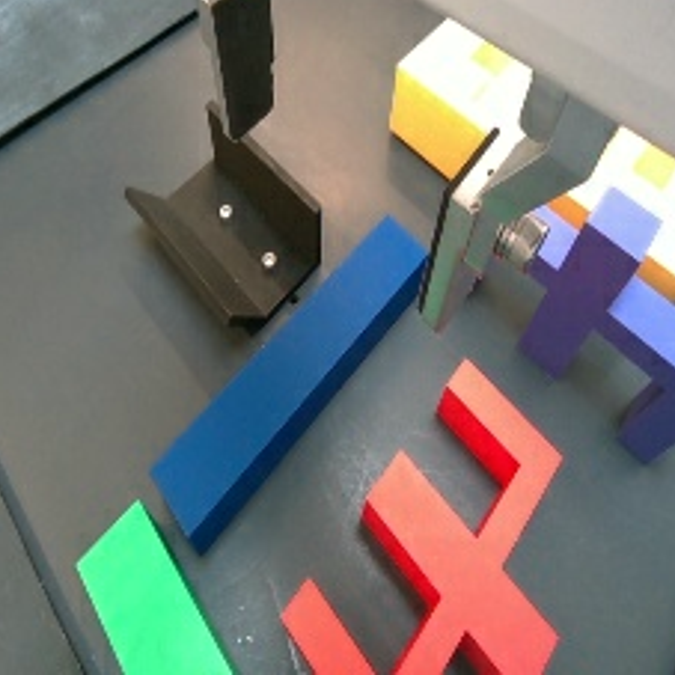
Hey, how wide's the blue block @ (206, 477)?
=> ~4.8 cm
